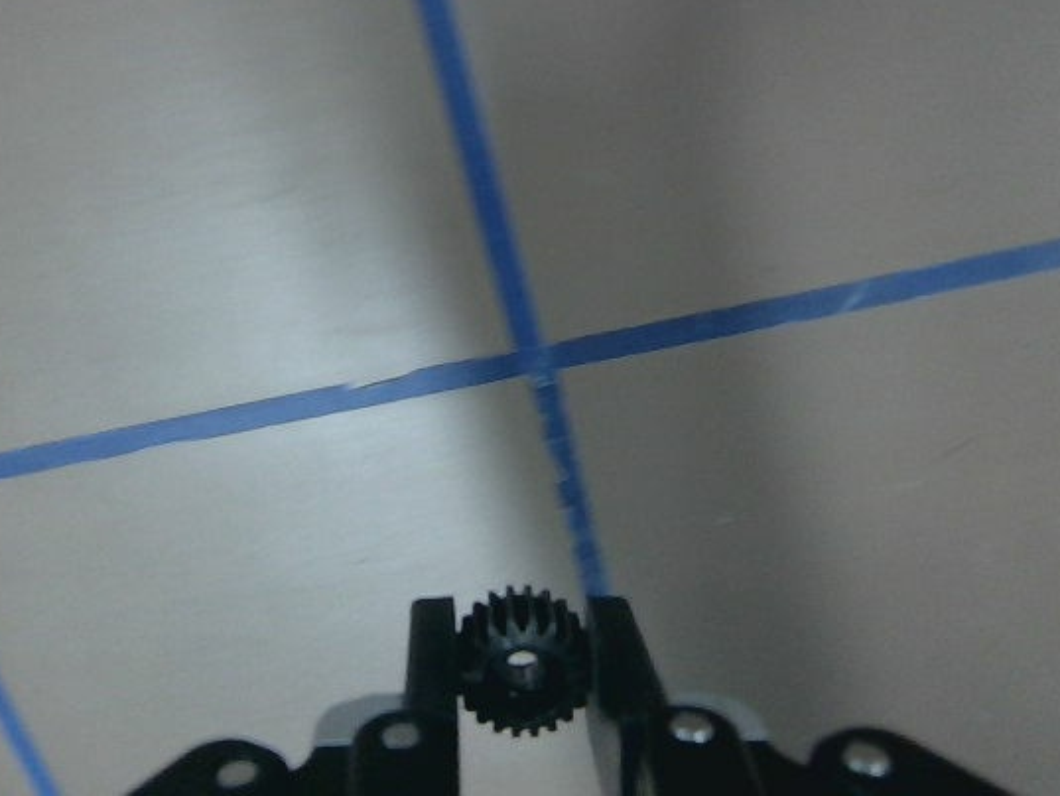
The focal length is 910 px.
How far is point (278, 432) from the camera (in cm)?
31.4
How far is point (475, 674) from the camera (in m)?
0.14
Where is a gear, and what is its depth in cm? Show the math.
Position in the image: (519, 643)
Edge pixels: (459, 666), (587, 655)
Size in the image = √((587 − 459)² + (666 − 655)²) = 128 px
True size ≈ 2.0 cm
Depth = focal length × true size / size in the image = 910 × 2.0 / 128 = 14.2 cm
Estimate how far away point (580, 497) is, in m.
0.32
